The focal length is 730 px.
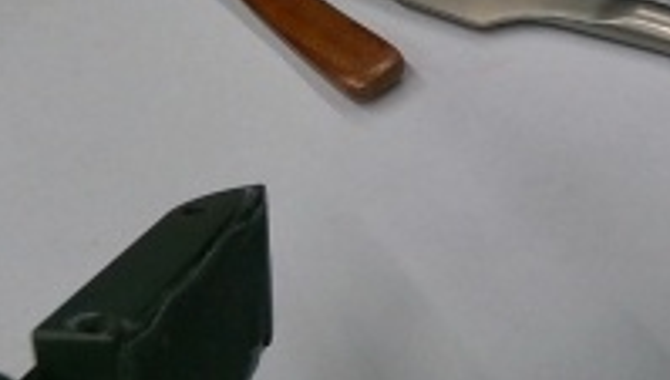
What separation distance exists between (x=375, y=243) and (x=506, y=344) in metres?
0.032

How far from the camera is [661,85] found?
149 mm

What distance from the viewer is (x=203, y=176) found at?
0.161 meters

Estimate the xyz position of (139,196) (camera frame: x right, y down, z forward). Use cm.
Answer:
(-3.9, 0.1, 16.2)

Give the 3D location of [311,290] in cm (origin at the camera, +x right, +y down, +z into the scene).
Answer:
(-0.4, 1.9, 13.9)

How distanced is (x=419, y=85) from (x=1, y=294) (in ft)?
0.304

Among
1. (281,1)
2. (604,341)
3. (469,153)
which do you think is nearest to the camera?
(604,341)

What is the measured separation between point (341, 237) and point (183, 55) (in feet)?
0.228

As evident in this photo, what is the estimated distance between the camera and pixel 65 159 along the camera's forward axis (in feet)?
0.565

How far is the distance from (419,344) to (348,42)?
7.4 cm

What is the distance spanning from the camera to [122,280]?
0.069 m

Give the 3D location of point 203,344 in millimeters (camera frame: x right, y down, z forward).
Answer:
(-12, 14, 71)

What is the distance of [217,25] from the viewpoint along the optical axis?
0.623 feet

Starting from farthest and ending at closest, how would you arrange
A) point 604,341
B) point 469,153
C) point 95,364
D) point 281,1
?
1. point 281,1
2. point 469,153
3. point 604,341
4. point 95,364

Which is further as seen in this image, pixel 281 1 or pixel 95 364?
pixel 281 1

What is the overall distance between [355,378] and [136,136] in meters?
0.078

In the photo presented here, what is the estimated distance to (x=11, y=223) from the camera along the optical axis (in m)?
0.165

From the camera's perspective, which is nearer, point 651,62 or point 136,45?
point 651,62

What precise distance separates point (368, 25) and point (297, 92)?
0.026 metres

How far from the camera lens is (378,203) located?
147 millimetres

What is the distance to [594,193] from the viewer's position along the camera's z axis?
13.7 cm

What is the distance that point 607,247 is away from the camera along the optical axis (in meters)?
0.130

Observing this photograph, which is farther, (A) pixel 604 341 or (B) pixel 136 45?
(B) pixel 136 45
